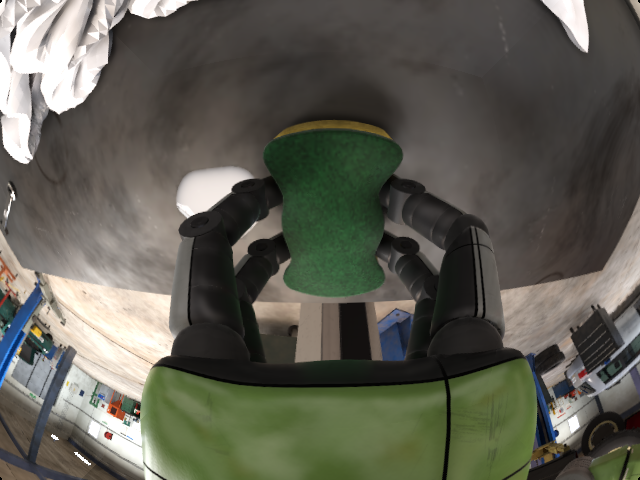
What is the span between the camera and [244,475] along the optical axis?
0.061ft

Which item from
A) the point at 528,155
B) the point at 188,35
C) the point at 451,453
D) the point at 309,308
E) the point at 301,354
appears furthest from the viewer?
the point at 309,308

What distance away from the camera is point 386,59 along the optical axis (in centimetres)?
9.3

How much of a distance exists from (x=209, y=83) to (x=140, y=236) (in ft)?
0.46

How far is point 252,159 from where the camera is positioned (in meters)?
0.13

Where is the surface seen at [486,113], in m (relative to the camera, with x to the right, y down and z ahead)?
(0.098, -0.074, 0.103)

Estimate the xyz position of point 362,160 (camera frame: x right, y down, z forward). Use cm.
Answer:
(1.8, -3.3, 9.6)

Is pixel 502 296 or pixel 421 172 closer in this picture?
pixel 421 172

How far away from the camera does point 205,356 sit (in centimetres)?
4.0

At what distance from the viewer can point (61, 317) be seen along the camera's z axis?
2.23 metres

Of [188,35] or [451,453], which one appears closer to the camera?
[451,453]

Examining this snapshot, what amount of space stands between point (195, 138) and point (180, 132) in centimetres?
1.1

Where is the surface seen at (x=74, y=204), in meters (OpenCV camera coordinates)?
(-0.240, -0.035, 0.144)

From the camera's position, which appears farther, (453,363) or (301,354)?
(301,354)

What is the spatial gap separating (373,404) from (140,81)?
0.18 meters

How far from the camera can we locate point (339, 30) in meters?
0.09

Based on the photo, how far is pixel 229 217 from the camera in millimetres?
87

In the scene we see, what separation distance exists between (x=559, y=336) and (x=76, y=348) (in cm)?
1103.5

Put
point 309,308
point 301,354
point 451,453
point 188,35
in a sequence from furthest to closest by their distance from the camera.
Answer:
point 309,308
point 301,354
point 188,35
point 451,453

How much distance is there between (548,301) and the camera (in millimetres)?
1609

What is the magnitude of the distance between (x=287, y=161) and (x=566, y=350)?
6.69 meters

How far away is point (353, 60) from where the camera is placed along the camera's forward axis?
9.5cm

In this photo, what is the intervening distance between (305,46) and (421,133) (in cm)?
7.7
